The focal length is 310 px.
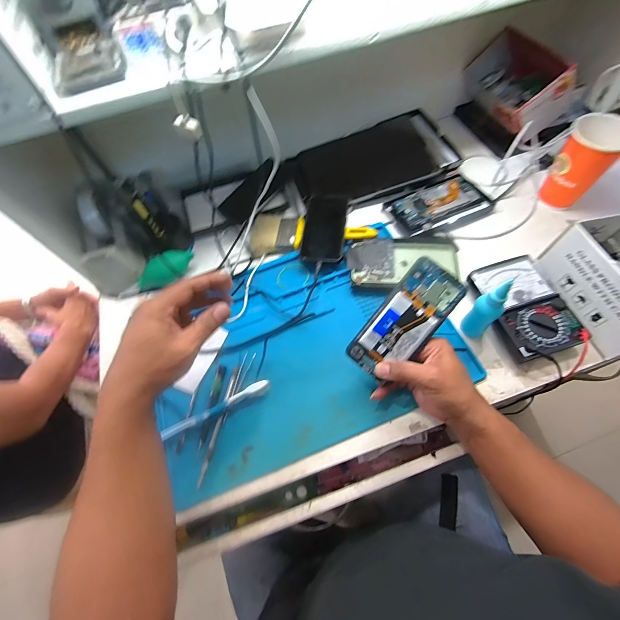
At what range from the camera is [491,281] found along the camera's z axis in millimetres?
470

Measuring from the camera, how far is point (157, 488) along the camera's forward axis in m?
0.31

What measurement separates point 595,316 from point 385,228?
336 millimetres

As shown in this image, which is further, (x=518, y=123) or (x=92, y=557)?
(x=518, y=123)

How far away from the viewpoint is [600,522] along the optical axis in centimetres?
31.3

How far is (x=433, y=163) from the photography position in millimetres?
605

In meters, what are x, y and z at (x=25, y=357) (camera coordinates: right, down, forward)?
(-0.551, 0.093, 0.600)

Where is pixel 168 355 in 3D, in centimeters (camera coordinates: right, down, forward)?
(-14.0, 4.6, 30.7)

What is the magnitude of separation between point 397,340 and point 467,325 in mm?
140

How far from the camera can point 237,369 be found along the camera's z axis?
18.07 inches

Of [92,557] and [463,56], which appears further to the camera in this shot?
[463,56]

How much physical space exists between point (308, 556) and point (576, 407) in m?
1.29

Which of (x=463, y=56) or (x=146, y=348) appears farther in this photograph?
(x=463, y=56)

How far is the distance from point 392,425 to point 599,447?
4.278 feet

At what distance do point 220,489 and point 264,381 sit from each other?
0.15m

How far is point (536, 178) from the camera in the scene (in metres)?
0.61

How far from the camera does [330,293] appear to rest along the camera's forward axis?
0.52 m

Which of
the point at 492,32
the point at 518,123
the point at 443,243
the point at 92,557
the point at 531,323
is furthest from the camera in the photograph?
the point at 492,32

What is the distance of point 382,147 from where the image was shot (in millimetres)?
623

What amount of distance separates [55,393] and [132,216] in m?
0.37

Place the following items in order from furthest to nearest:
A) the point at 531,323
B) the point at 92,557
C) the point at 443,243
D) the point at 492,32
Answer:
the point at 492,32 → the point at 443,243 → the point at 531,323 → the point at 92,557

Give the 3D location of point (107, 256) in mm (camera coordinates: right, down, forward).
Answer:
(-318, -84, 490)

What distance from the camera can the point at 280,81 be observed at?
626 millimetres
